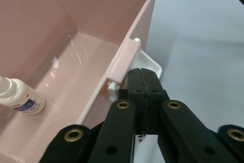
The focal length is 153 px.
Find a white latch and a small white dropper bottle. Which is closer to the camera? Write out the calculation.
White latch: at (146, 63), depth ≈ 10.7 cm
Small white dropper bottle: at (14, 96), depth ≈ 16.0 cm
Compare the depths: 10.7 < 16.0
Closer: white latch
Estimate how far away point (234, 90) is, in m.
0.229
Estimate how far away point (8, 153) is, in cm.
18.2
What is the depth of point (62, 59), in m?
0.244
